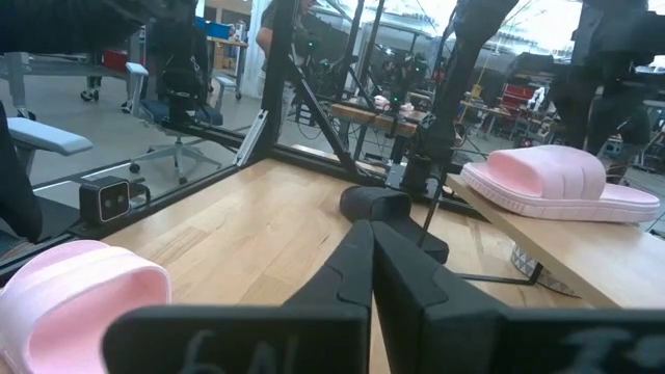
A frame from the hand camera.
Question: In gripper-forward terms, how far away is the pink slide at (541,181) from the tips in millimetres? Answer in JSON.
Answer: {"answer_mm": 206}

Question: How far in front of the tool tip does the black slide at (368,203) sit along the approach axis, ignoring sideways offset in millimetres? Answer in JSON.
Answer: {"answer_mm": 398}

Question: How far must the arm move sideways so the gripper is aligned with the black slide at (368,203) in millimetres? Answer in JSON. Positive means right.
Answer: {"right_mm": 47}

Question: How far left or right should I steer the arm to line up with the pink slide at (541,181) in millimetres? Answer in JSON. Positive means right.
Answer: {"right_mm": 190}

